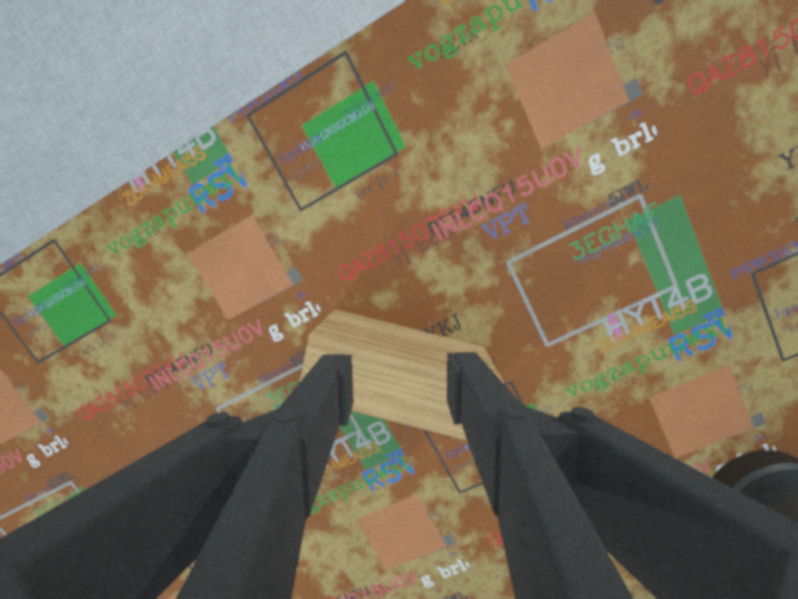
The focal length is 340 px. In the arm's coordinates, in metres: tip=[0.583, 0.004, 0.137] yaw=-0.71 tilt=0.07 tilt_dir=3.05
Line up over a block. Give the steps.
Block: pixel (393, 368)
Spot straight below the gripper: (409, 299)
Error right in the image ≈ -0.009 m
Error up in the image ≈ -0.031 m
Image right, in the arm's axes = (cos(yaw), sin(yaw)) = (cos(-0.71), sin(-0.71)) = (0.758, -0.652)
Image up, in the arm's axes = (-sin(yaw), cos(yaw)) = (0.652, 0.758)
Move = error right × image right + error up × image up = -0.009 × (0.758, -0.652) + (-0.031) × (0.652, 0.758) = (-0.027, -0.018) m
Goal = tip + move = (0.583, 0.004) + (-0.027, -0.018) = (0.556, -0.014) m
Length of the move = √((-0.027)² + (-0.018)²) = 0.032 m
Already lined up (within 0.02 m)? 0.032 ≥ 0.02, so no
